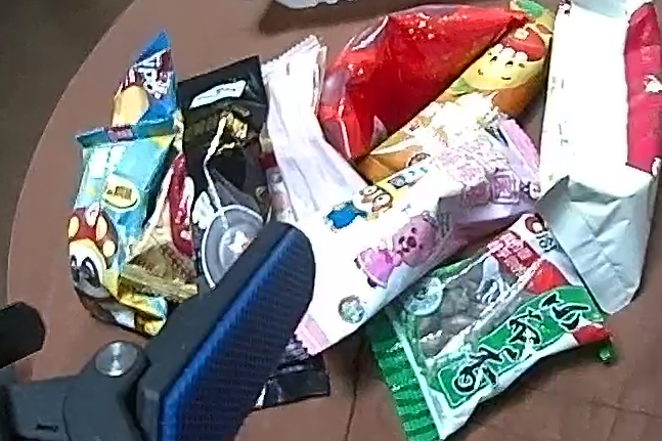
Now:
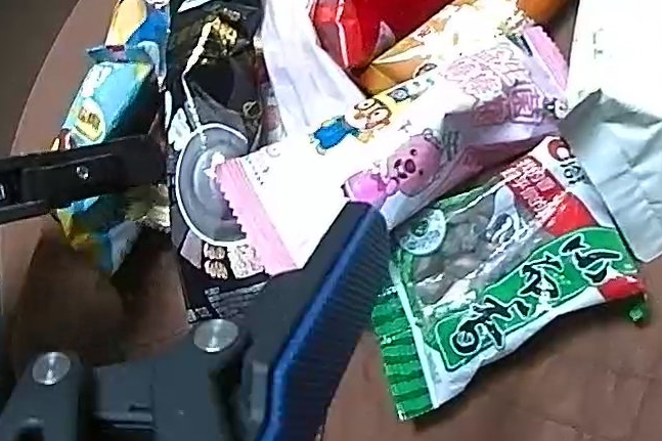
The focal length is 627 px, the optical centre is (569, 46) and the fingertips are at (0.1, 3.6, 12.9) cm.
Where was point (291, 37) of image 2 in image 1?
[298, 132]
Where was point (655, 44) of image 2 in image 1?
[611, 133]
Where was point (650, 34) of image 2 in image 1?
[607, 125]
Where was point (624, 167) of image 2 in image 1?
[589, 237]
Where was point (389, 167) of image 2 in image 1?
[394, 243]
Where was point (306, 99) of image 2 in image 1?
[314, 185]
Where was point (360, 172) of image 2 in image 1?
[370, 248]
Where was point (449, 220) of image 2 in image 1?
[445, 286]
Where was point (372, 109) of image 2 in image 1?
[376, 195]
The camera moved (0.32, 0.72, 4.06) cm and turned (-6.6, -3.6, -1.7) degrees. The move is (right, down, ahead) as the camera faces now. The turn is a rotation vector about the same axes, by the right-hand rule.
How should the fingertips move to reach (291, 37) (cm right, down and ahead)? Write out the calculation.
Match in image 1: (298, 132)
Lens distortion: noticeable, but triangulation still works here
Without the rotation = (298, 132) rotated by (6.6, 3.6, 1.7) degrees = (344, 51)
Disparity in x = 344 - 291 = 53 px
Pixels from centre = 344 - 569 = -225 px
Depth = (focal length × move right - pixels from centre × move ahead) / disparity = (627 × 0.32 - (-225) × 4.06) / 53 = (200.64 - (-913.5)) / 53 = 1114.14 / 53 = 21.0 cm
Right of the camera ≈ -10.0 cm
Down from the camera ≈ -0.3 cm
Offset = (right, down, depth) - fingertips = (-10.0, -0.3, 21.0) - (0.1, 3.6, 12.9) = (-10.1, -3.9, 8.1) cm
If I closed now, would that point be between the fingertips? no
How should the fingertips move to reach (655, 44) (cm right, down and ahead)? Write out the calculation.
Match in image 1: (611, 133)
Lens distortion: small
Without the rotation = (611, 133) rotated by (6.6, 3.6, 1.7) degrees = (649, 62)
Disparity in y = 62 - 44 = 18 px
Pixels from centre = 62 - 46 = 16 px
Depth = (focal length × move down - pixels from centre × move ahead) / disparity = (627 × 0.72 - 16 × 4.06) / 18 = (451.44 - 64.96) / 18 = 386.48 / 18 = 21.5 cm
Right of the camera = (x - centre x) × depth / focal length = (655 - 569) × 21.5 / 627 = 2.9 cm
Down from the camera = (y - centre y) × depth / focal length = (44 - 46) × 21.5 / 627 = -0.1 cm
Offset = (right, down, depth) - fingertips = (2.9, -0.1, 21.5) - (0.1, 3.6, 12.9) = (2.8, -3.7, 8.6) cm
If I closed now, would that point be between the fingertips? no
